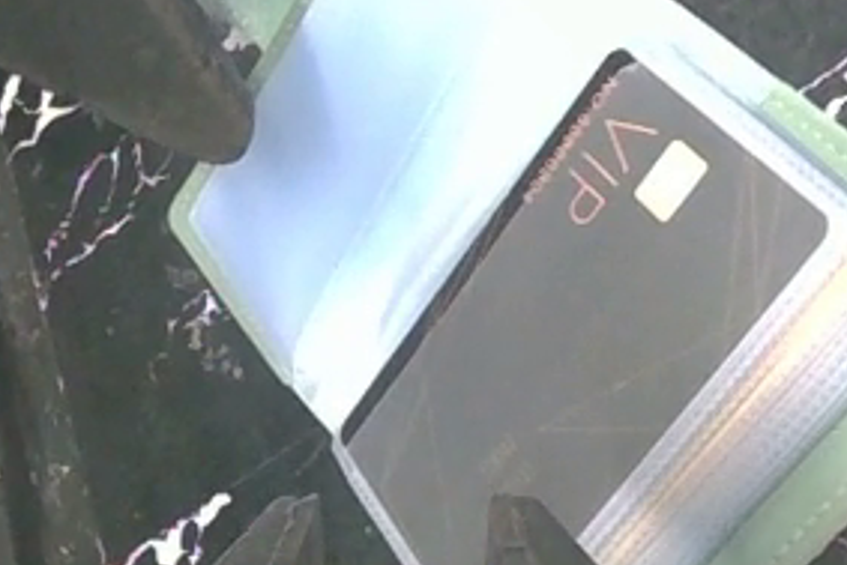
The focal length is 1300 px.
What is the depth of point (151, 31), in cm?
22.3
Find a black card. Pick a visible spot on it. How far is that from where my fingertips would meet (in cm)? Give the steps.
Where the fingertips would meet: pixel (401, 520), depth ~ 14.9 cm
Black card: pixel (650, 237), depth ~ 19.7 cm
Forward = object depth - fingertip depth = 19.7 - 14.9 = 4.8 cm
Right of the fingertips ~ 3.7 cm
Down from the fingertips ~ -3.7 cm
Straight-line distance = sqrt(forward**2 + right**2 + down**2) = sqrt(4.8**2 + 3.7**2 + (-3.7)**2) = 7.1 cm
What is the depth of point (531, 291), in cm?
21.2
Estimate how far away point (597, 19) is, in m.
0.218
